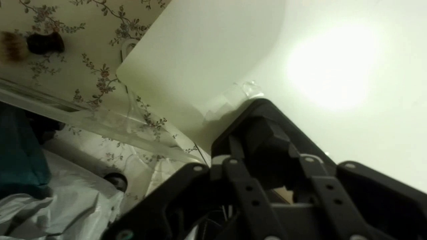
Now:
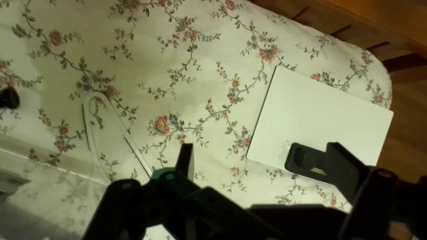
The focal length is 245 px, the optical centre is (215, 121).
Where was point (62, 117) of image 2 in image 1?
[103, 61]
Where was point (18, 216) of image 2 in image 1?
[67, 149]
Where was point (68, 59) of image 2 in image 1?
[108, 7]
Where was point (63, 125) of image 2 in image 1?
[105, 69]
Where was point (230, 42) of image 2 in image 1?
out of view
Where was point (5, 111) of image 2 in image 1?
[51, 54]
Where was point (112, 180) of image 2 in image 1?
[148, 121]
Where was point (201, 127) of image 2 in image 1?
hidden
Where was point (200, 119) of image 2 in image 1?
hidden
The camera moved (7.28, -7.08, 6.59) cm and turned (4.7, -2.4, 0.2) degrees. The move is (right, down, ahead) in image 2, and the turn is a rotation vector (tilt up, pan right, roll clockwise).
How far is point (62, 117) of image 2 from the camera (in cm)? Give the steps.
In image 1: (103, 61)
Lens distortion: small
Without the rotation = (103, 61) rotated by (-4.7, 2.4, -0.2) degrees = (117, 83)
Parallax in x = 117 - 62 = 55 px
Pixels from centre = 117 - 215 = -98 px
Depth = (focal length * move right - pixels from centre * move ahead) / parallax = (245 * 7.28 - (-98) * 6.59) / 55 = (1783.6 - (-645.82)) / 55 = 2429.42 / 55 = 44.2 cm
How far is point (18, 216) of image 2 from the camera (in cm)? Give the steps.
In image 1: (67, 149)
Lens distortion: small
Without the rotation = (67, 149) rotated by (-4.7, 2.4, -0.2) degrees = (79, 169)
Parallax in x = 79 - 18 = 61 px
Pixels from centre = 79 - 215 = -136 px
Depth = (focal length * move right - pixels from centre * move ahead) / parallax = (245 * 7.28 - (-136) * 6.59) / 61 = (1783.6 - (-896.24)) / 61 = 2679.84 / 61 = 43.9 cm
